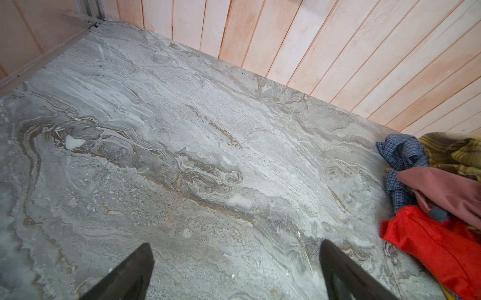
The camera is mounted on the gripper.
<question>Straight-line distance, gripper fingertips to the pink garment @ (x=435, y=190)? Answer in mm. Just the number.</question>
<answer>372</answer>
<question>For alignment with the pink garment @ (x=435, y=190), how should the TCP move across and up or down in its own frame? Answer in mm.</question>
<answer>327 right, 84 down</answer>
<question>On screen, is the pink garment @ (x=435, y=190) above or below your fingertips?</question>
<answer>above</answer>
